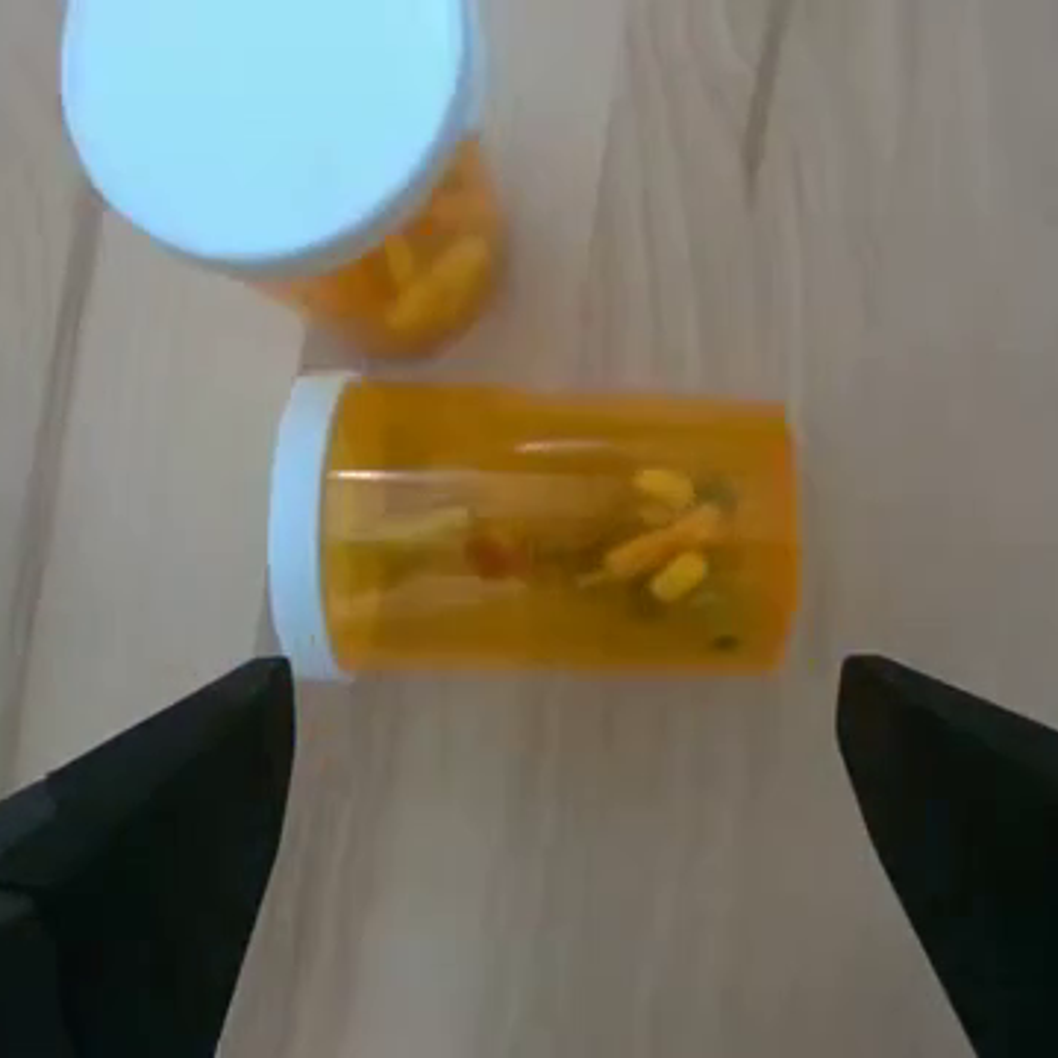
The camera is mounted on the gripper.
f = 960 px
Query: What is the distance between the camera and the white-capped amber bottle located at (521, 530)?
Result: About 4.8 inches.
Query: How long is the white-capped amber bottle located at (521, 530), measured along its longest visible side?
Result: I make the white-capped amber bottle located at (521, 530) about 2.6 inches.
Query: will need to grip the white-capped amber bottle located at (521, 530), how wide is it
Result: It measures about 1.5 inches.
